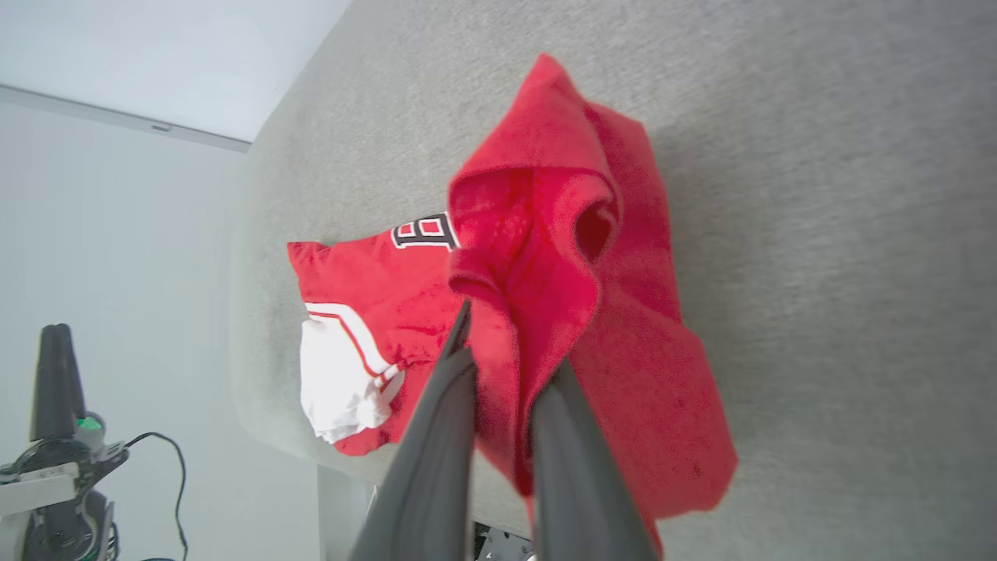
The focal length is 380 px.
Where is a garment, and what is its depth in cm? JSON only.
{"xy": [382, 305], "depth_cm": 28.5}
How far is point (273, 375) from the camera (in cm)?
46.1
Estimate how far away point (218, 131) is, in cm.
94.6
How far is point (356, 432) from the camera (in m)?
0.308
